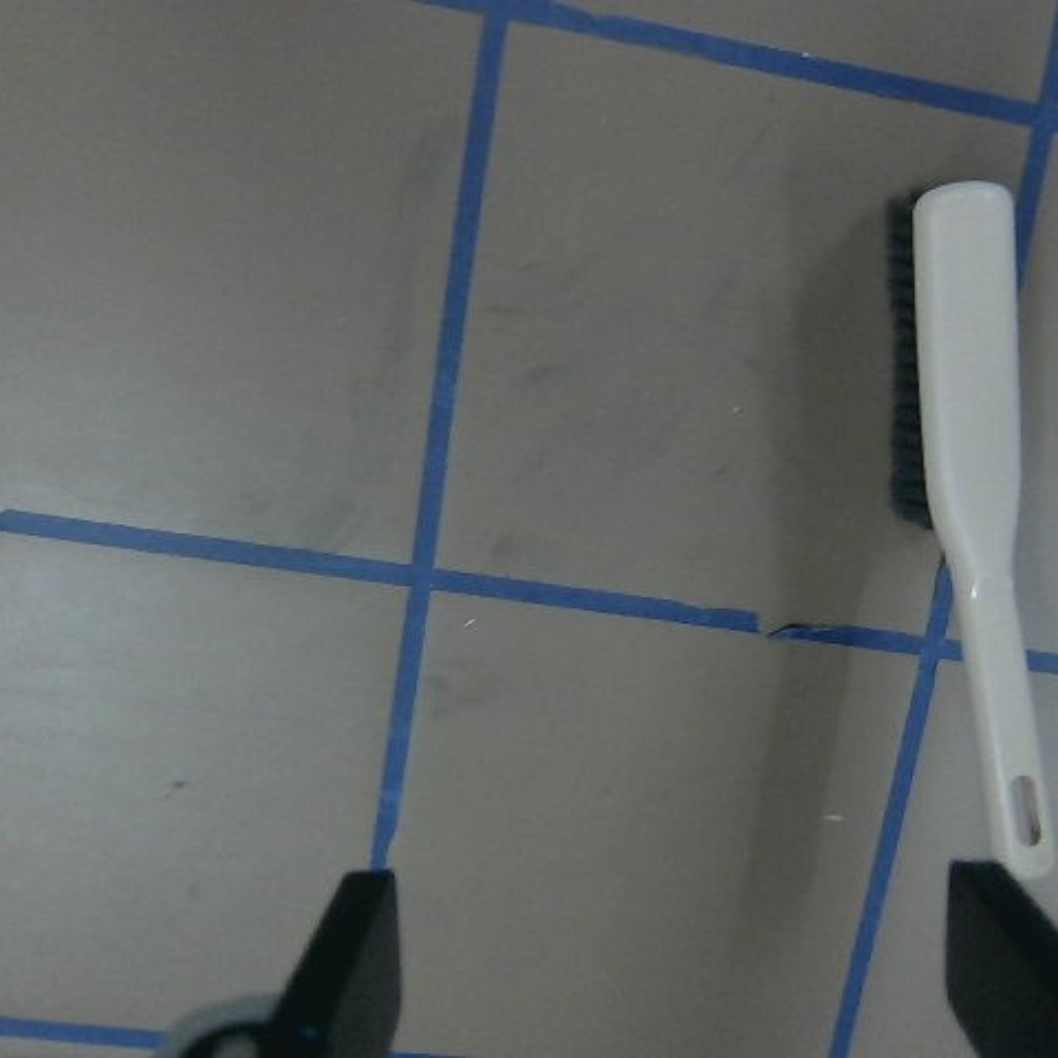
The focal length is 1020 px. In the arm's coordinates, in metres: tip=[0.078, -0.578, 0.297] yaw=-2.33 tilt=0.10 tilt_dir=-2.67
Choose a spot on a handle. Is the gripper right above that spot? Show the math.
Handle: pixel (964, 221)
Going straight down, the gripper lands at: (561, 577)
Error right in the image ≈ 0.155 m
Error up in the image ≈ 0.146 m
Image right, in the arm's axes = (cos(yaw), sin(yaw)) = (cos(-2.33), sin(-2.33)) = (-0.688, -0.725)
Image up, in the arm's axes = (-sin(yaw), cos(yaw)) = (0.725, -0.688)
Move = error right * image right + error up * image up = 0.155 * (-0.688, -0.725) + 0.146 * (0.725, -0.688) = (-0.001, -0.213) m
Target = tip + move = (0.078, -0.578) + (-0.001, -0.213) = (0.077, -0.791) m
Length of the move = sqrt((-0.001)^2 + (-0.213)^2) = 0.213 m
Lined up (within 0.02 m)? 0.213 >= 0.02, so no
